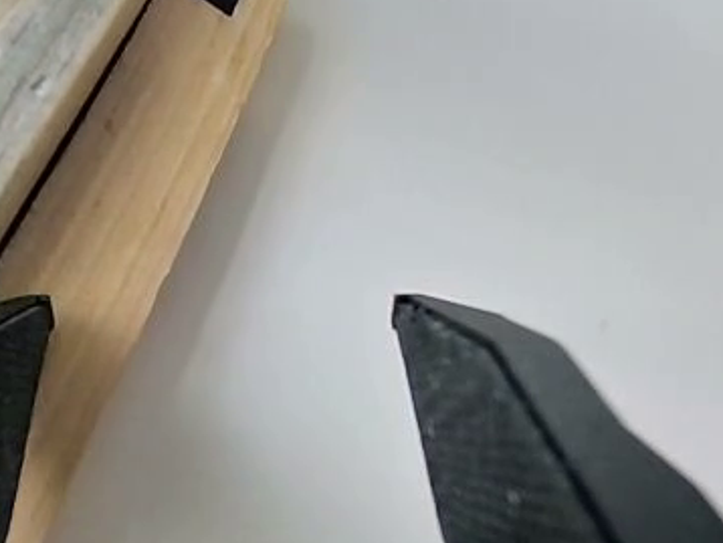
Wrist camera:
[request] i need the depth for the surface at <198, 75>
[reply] 4.9 inches
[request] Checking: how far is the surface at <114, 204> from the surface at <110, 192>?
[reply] 0.1 inches
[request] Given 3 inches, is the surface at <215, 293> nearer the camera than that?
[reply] no
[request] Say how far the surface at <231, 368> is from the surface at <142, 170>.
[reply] 1.7 inches
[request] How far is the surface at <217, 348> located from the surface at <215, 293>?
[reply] 0.5 inches
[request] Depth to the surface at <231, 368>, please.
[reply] 4.6 inches
